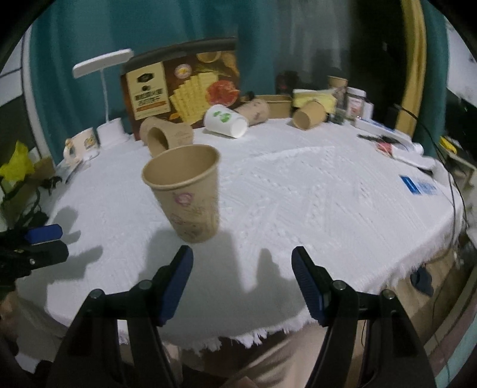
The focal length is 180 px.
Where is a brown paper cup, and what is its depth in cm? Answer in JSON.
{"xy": [186, 191], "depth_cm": 13.6}
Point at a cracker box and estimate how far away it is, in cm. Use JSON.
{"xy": [182, 89], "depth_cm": 40.5}
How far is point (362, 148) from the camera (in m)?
0.339
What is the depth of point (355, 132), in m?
0.414
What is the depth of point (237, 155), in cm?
33.1
